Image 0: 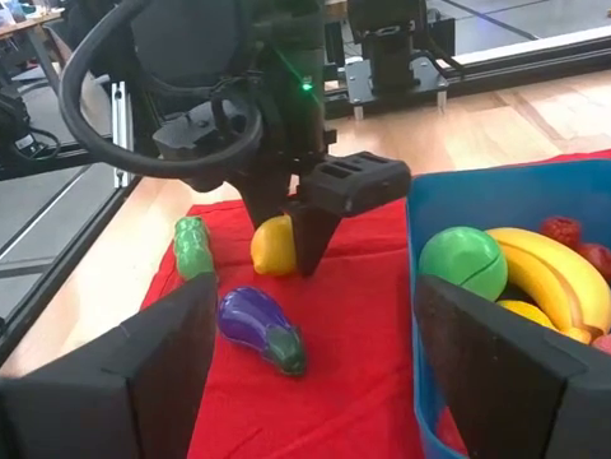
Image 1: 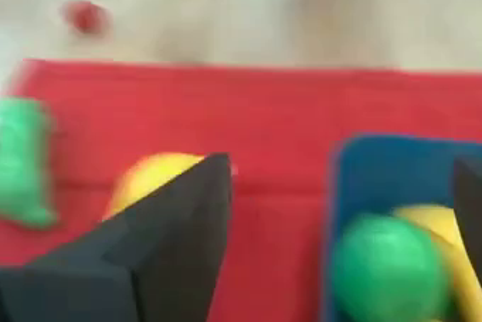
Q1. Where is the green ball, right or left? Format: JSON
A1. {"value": "right"}

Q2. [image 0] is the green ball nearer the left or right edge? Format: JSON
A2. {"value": "right"}

